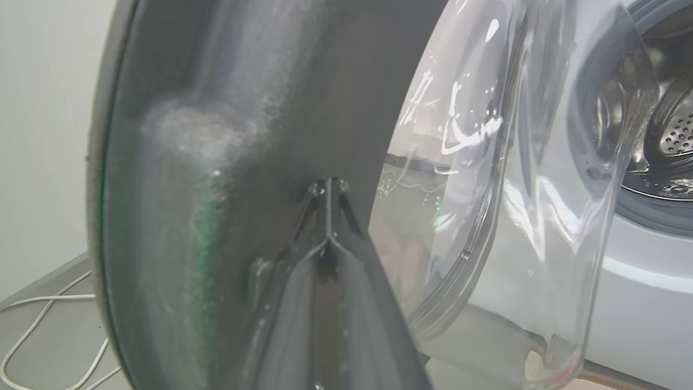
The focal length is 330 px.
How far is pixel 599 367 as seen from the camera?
590 mm

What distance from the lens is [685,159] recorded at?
429 mm

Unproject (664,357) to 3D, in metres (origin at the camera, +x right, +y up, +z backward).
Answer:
(0.508, -0.261, -0.524)

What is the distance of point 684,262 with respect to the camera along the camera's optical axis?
0.458m

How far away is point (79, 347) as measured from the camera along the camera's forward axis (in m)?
0.695

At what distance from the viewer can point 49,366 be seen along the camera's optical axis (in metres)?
0.657

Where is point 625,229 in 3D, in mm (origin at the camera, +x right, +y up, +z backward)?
(405, -50, -476)

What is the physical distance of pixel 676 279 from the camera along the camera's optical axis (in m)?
0.470

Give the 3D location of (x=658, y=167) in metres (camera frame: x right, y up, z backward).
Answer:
(0.433, 0.038, -0.446)

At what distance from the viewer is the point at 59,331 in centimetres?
73.1

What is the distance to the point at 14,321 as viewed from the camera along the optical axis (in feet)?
2.465

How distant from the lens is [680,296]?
1.537ft
